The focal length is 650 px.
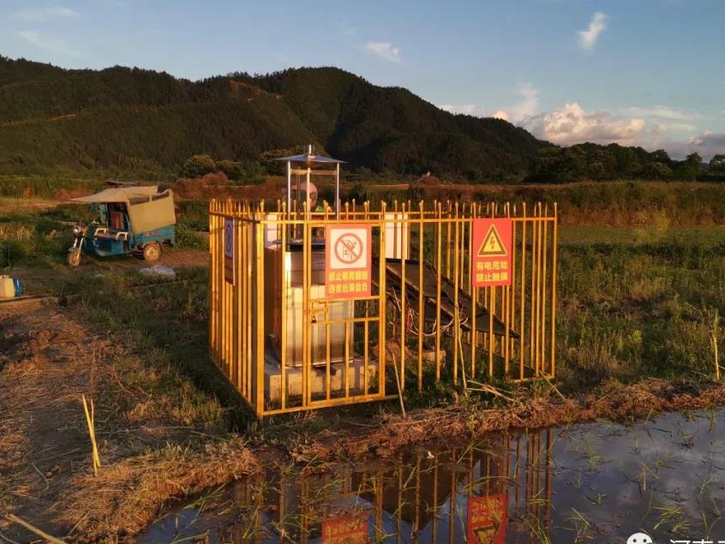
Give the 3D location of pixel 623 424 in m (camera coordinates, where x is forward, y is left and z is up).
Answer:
(6.03, -2.42, -1.41)

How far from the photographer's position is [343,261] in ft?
19.3

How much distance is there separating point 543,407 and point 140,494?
3.56m

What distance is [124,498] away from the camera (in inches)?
169

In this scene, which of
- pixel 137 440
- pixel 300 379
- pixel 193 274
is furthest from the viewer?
pixel 193 274

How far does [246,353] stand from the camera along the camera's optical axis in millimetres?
6243

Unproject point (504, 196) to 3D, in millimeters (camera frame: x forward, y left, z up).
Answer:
(33390, -7362, 3918)

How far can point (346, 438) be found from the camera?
5445 millimetres

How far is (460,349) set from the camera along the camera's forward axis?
22.4 feet

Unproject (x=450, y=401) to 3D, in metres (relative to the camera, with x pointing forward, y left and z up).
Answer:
(6.21, -0.84, -1.23)

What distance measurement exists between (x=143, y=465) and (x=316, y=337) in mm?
2289

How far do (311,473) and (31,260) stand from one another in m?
14.5

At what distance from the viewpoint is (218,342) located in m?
7.47

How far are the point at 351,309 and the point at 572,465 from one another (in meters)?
2.50

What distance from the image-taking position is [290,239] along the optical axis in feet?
21.8

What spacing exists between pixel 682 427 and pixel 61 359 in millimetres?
6856

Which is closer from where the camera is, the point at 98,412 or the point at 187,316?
the point at 98,412

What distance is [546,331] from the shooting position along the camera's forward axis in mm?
8903

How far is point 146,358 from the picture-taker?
25.4 feet

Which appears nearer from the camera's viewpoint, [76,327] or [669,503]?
[669,503]

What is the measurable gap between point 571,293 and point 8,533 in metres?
9.92

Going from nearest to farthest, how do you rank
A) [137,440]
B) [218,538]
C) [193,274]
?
[218,538] < [137,440] < [193,274]

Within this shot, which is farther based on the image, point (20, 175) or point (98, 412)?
point (20, 175)
